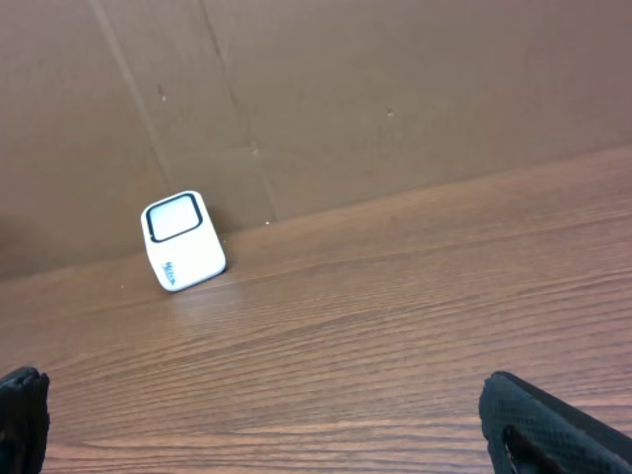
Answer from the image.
the spot at (242, 158) z distance from camera: 615 millimetres
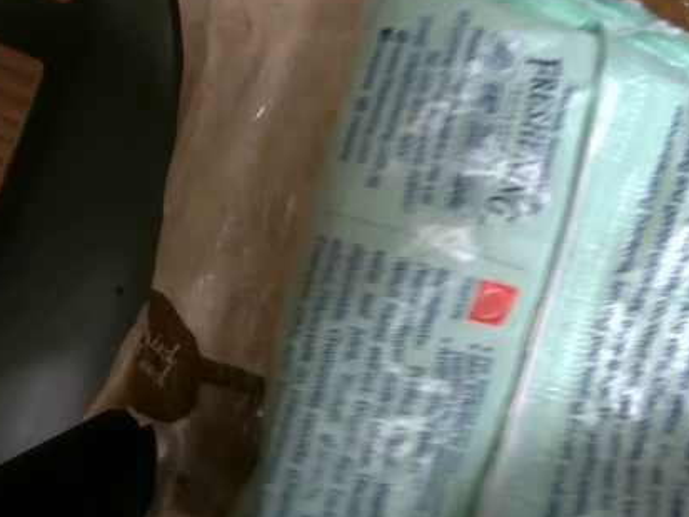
the spot at (544, 487) z distance from camera: 65 millimetres
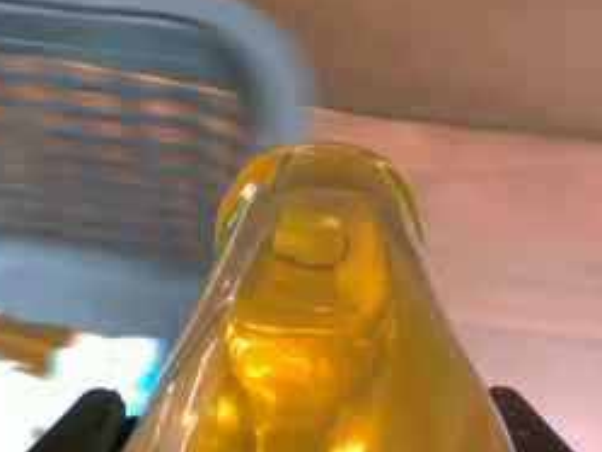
the spot at (247, 124) z distance from camera: 350 millimetres
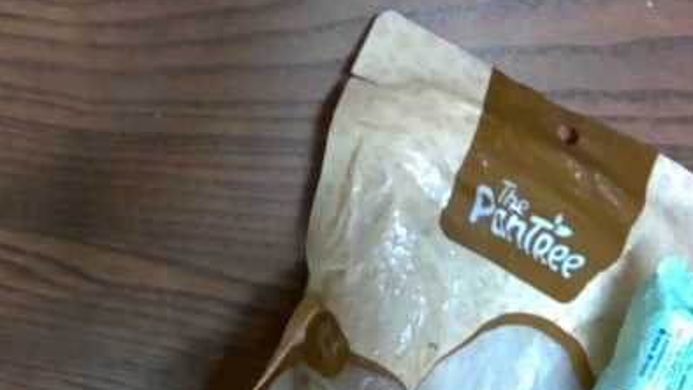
the spot at (604, 308) z distance from camera: 212 millimetres
